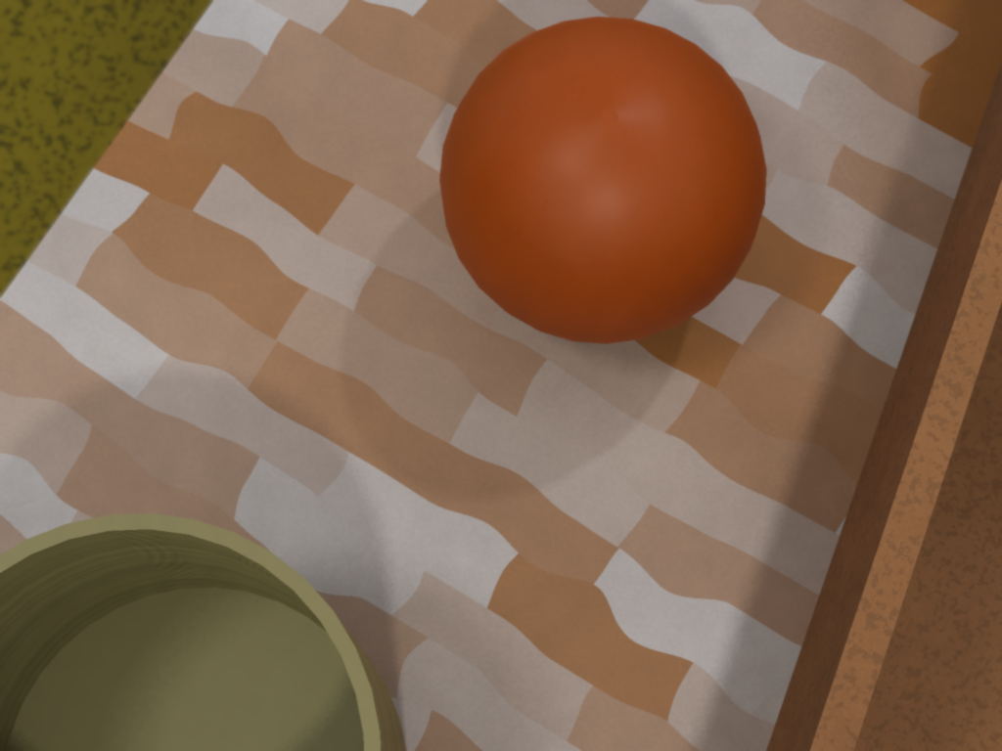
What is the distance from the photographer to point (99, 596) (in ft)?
1.29

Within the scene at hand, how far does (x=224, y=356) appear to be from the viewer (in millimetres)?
430

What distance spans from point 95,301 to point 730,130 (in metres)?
0.16

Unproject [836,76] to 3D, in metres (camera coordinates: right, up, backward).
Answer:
(0.081, 0.072, -0.446)

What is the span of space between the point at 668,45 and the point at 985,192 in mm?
72

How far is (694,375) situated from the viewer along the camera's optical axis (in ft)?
1.40

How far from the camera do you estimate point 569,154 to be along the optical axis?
0.37 meters

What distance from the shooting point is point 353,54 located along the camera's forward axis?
0.45m

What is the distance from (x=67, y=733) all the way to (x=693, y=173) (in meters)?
0.18

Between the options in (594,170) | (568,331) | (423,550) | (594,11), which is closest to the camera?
(594,170)

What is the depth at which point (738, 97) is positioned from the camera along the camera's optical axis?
38.8 centimetres

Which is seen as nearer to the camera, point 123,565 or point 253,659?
point 123,565

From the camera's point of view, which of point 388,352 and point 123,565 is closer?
point 123,565

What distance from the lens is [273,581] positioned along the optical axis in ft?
1.19

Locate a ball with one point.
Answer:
[603,180]

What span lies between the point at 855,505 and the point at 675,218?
0.08m

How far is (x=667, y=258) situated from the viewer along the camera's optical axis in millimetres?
374

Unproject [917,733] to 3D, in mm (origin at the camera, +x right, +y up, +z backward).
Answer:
(91, -79, -403)
